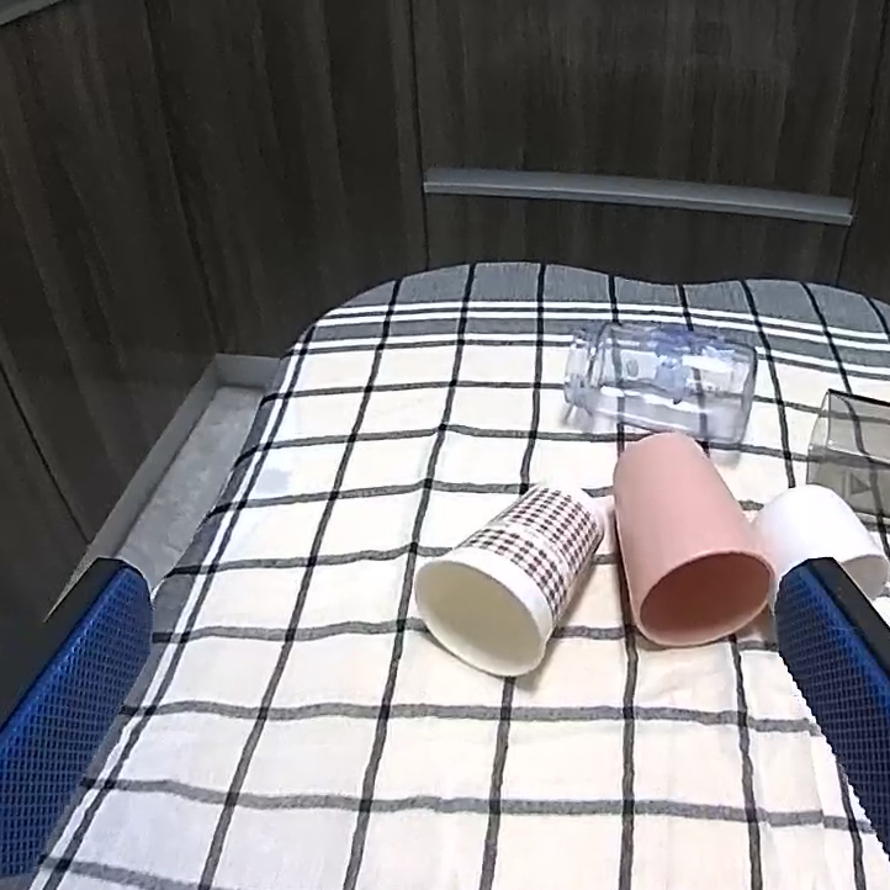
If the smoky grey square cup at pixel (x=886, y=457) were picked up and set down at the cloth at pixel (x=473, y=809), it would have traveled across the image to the left.
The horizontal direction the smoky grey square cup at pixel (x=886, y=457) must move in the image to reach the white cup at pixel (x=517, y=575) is left.
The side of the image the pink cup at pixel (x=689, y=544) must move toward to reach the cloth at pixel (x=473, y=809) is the left.
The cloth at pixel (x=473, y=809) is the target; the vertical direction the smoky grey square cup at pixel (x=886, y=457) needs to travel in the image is down.
